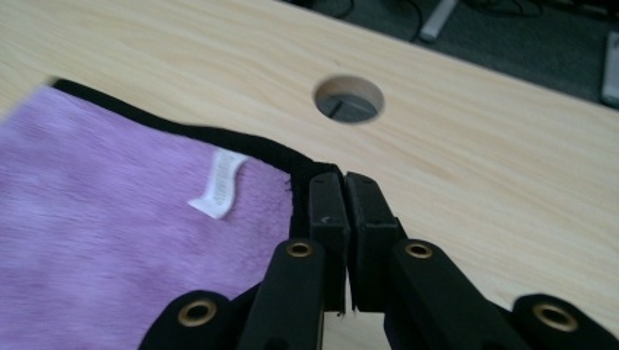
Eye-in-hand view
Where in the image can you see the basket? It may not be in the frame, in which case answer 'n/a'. n/a
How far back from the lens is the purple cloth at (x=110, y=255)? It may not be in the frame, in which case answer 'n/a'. Somewhere near 15.1 cm.
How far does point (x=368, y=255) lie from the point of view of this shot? Close to 7.6 cm.
